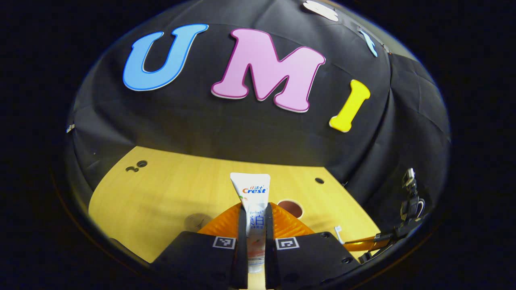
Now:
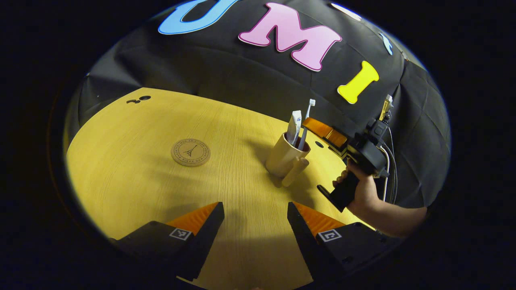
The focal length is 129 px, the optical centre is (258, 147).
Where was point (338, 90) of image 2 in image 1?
[331, 123]
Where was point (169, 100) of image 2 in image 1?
[166, 165]
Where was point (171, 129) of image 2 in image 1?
[177, 203]
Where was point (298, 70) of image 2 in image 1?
[284, 116]
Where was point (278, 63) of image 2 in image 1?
[262, 113]
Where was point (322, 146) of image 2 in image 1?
[323, 182]
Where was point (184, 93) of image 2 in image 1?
[179, 153]
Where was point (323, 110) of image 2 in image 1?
[318, 146]
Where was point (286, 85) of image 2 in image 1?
[275, 134]
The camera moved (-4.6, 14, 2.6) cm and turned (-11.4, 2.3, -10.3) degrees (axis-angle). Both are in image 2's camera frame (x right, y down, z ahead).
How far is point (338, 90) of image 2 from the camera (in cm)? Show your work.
Match in image 1: (331, 123)
Lens distortion: too large to triangulate
Depth by eye ~ 46.1 cm
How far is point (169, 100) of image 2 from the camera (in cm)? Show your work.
Match in image 1: (166, 165)
Lens distortion: too large to triangulate
Depth by eye ~ 39.3 cm
